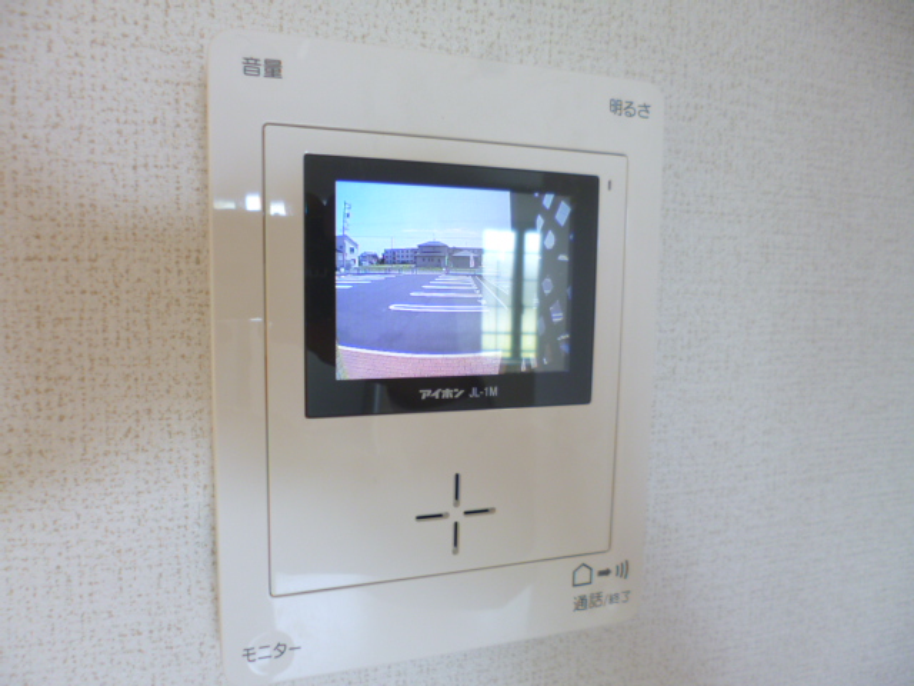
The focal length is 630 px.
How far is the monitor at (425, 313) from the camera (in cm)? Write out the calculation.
Endpoints: (303, 285), (595, 285)
Real size ≈ 8.6 cm
Size in the image = 595 - 303 = 292 px
Depth = focal length * real size / size in the image = 630 * 8.6 / 292 = 18.6 cm
